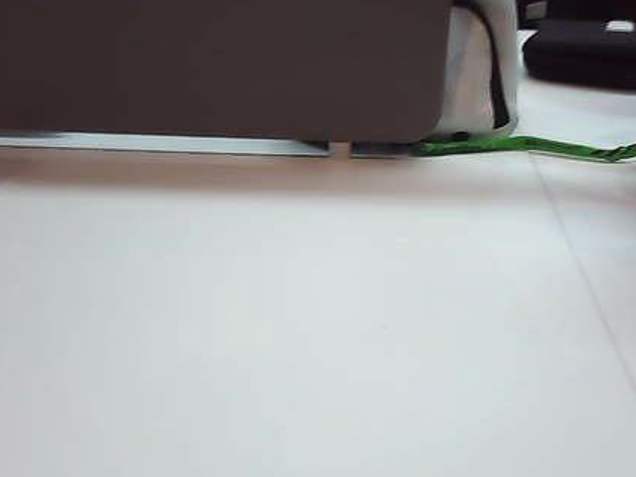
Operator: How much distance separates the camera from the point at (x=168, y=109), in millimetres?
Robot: 725 millimetres.
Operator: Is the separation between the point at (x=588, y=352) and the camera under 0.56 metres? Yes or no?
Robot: Yes.
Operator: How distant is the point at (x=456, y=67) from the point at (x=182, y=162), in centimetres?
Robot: 30.1 centimetres.
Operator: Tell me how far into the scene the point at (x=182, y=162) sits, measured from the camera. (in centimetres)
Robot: 73.0 centimetres.
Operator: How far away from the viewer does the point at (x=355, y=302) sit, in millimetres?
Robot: 479 millimetres.
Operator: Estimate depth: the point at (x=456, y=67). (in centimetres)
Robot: 71.7 centimetres.
